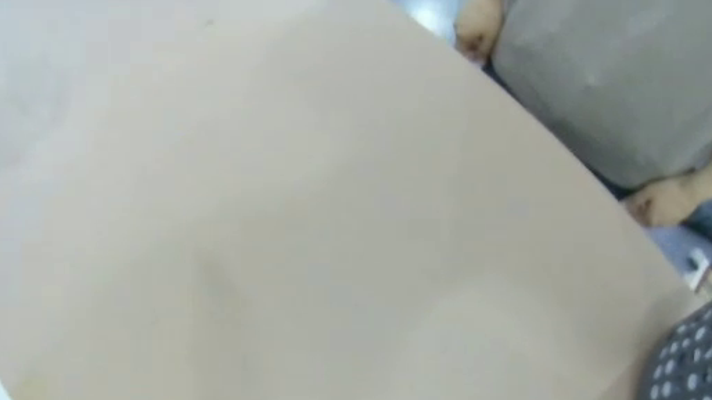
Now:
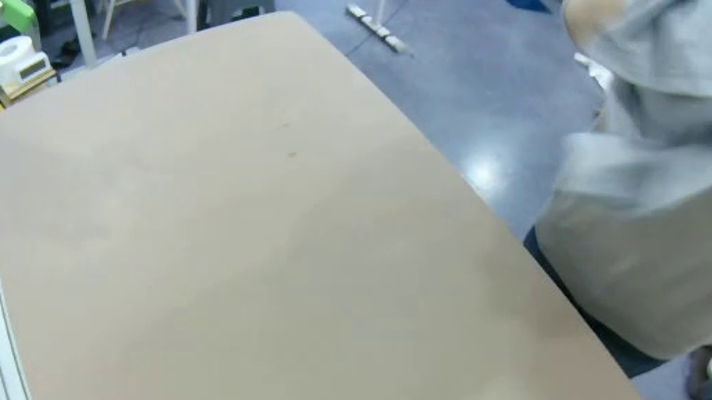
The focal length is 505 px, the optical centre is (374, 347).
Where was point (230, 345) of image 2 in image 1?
[180, 241]
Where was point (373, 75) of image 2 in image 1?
out of view
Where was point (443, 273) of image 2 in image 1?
[402, 115]
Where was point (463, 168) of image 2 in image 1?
[405, 14]
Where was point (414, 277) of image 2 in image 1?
[370, 125]
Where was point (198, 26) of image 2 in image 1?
out of view
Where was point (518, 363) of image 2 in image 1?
[501, 201]
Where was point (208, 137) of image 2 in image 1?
[116, 31]
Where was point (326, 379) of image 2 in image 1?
[291, 255]
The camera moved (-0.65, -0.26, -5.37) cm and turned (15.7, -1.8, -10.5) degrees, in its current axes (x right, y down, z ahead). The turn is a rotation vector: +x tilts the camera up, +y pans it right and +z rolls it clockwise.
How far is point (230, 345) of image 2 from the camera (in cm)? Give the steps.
Same point in image 1: (180, 241)
Lens distortion: too large to triangulate
Depth by eye: about 49.5 cm
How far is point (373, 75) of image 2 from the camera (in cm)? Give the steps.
Same point in image 1: out of view, so can't triangulate
Depth by eye: about 196.4 cm
